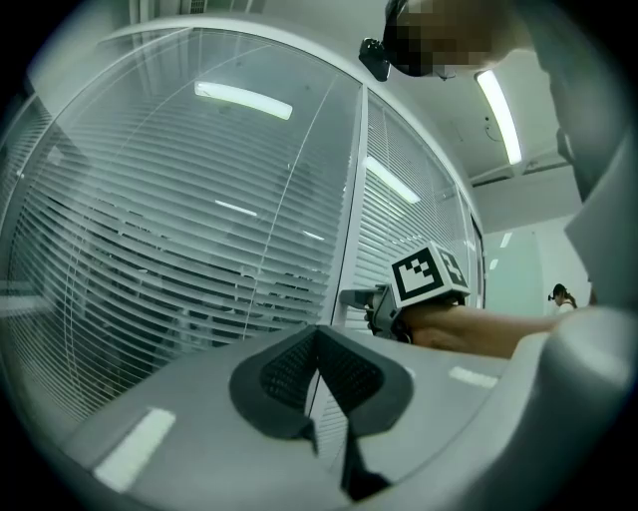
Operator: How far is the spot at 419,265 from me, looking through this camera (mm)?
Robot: 152 mm
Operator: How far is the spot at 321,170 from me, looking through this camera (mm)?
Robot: 357 mm
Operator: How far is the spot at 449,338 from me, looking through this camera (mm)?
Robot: 114 mm
